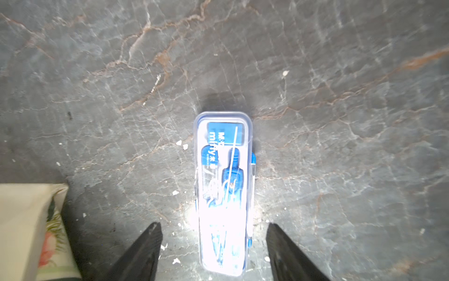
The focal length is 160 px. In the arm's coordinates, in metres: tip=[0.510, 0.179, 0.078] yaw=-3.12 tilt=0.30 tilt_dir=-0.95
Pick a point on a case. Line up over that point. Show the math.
Case: at (225, 158)
Going straight down, the gripper lands at: (227, 188)
Offset right in the picture ≈ -0.002 m
Offset up in the picture ≈ 0.027 m
Picture right, in the arm's axes = (cos(yaw), sin(yaw)) = (cos(-3.12), sin(-3.12)) = (-1.000, -0.022)
Picture up, in the arm's axes = (-sin(yaw), cos(yaw)) = (0.022, -1.000)
Move = offset right × picture right + offset up × picture up = -0.002 × (-1.000, -0.022) + 0.027 × (0.022, -1.000) = (0.003, -0.027) m
Target = tip + move = (0.510, 0.179) + (0.003, -0.027) = (0.513, 0.152) m
Distance to move = √(0.003² + (-0.027)²) = 0.027 m
Lined up before moving (within 0.02 m)? 0.027 ≥ 0.02, so no
